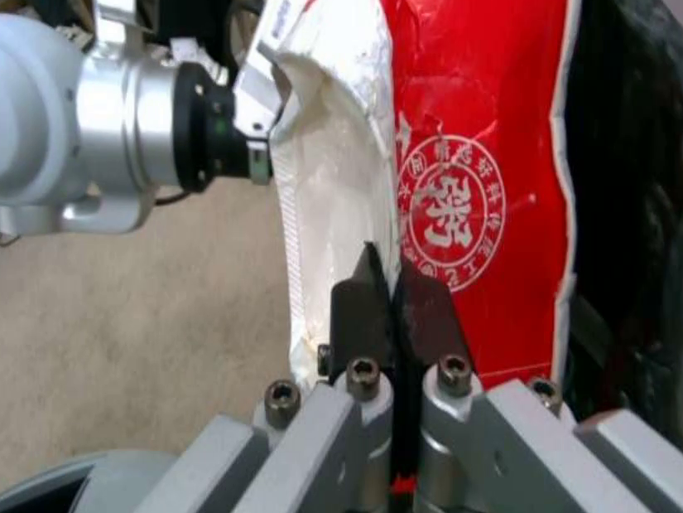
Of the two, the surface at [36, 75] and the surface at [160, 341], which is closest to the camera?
the surface at [36, 75]

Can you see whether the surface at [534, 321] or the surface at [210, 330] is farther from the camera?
the surface at [210, 330]

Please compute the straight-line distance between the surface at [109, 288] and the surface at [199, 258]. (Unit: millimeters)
273 millimeters

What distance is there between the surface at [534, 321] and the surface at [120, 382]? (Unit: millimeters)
888 millimeters

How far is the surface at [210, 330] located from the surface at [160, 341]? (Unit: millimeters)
128 millimeters

